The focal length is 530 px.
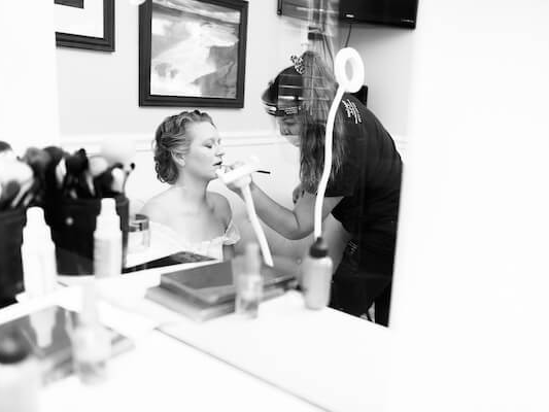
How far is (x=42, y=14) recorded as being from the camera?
109 cm

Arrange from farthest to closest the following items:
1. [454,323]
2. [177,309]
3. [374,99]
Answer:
[177,309], [374,99], [454,323]

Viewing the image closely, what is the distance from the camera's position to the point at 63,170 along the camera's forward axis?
1.03 metres

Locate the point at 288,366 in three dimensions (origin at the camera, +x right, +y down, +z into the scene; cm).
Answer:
(2, 24, 81)

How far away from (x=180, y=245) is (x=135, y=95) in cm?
30

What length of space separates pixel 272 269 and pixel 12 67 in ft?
2.52

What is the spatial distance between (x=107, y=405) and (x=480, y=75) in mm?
636

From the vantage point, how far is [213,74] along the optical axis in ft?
3.30

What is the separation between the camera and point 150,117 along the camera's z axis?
1.01m

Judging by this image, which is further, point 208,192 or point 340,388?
point 208,192

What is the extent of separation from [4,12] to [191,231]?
25.2 inches

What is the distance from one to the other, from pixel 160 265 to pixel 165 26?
454 millimetres

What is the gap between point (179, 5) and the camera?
99cm

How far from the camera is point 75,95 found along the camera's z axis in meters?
1.03

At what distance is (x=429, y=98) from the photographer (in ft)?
2.07

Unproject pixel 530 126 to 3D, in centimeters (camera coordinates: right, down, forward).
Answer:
(28, -9, 57)

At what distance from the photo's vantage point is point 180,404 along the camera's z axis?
0.74 m

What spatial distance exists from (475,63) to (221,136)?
532 millimetres

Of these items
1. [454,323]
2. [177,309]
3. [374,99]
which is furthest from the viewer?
[177,309]

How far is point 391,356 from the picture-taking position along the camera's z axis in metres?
0.74

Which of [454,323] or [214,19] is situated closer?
[454,323]

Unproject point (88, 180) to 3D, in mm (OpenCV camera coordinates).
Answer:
(-354, -48, 1017)

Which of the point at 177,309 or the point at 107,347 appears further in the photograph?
the point at 177,309
